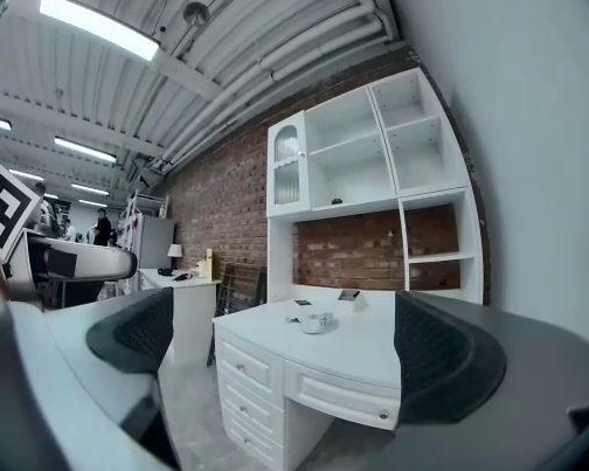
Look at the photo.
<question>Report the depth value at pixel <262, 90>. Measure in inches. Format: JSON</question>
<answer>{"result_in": 50.6}</answer>
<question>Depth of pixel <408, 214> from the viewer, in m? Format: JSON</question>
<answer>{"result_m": 0.894}</answer>
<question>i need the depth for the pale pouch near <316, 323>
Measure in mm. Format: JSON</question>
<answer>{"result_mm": 625}</answer>
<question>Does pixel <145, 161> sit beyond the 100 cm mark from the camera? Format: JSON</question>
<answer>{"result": true}</answer>
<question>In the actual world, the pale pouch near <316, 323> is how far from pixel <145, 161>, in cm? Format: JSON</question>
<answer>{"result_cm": 425.1}</answer>
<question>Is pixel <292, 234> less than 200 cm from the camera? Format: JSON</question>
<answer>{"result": true}</answer>
